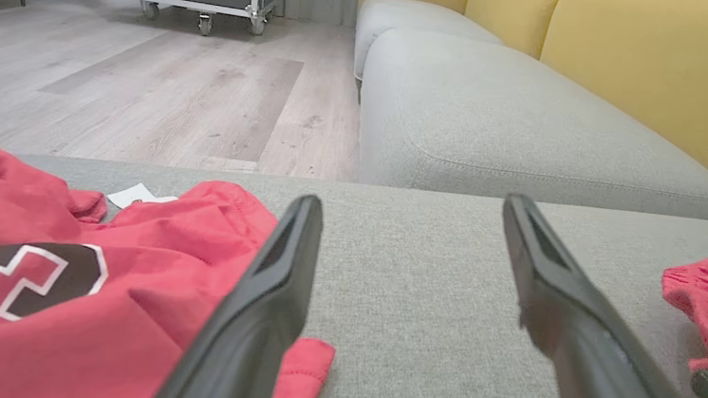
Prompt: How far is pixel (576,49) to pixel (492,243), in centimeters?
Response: ~122.3 centimeters.

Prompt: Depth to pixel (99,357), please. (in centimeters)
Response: ~16.1 centimeters.

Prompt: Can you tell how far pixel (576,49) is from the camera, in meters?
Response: ~1.314 meters.

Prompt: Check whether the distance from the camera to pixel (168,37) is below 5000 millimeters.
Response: Yes.

